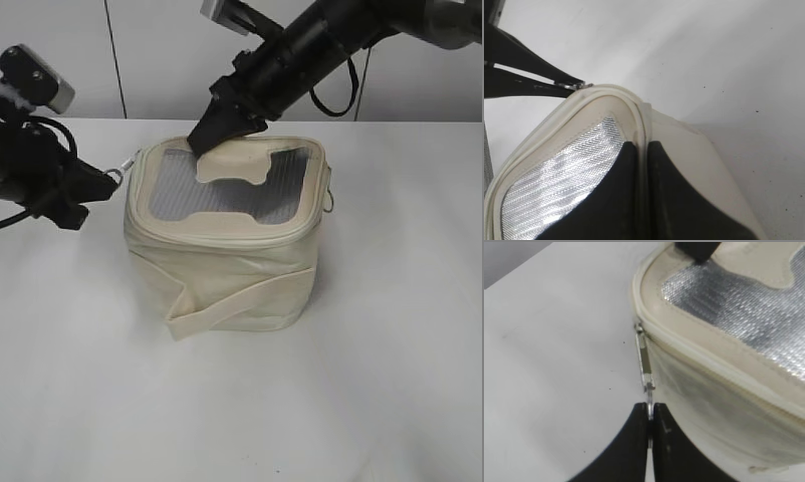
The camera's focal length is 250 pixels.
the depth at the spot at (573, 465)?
Somewhere near 197mm.

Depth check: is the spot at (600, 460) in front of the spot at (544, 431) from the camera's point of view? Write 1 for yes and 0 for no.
1

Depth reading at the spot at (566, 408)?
217mm from the camera.

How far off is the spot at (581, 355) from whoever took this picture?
241mm, roughly.

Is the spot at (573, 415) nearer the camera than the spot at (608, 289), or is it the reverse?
The spot at (573, 415) is closer to the camera.

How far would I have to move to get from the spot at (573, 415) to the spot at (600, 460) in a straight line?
Straight line: 152mm.

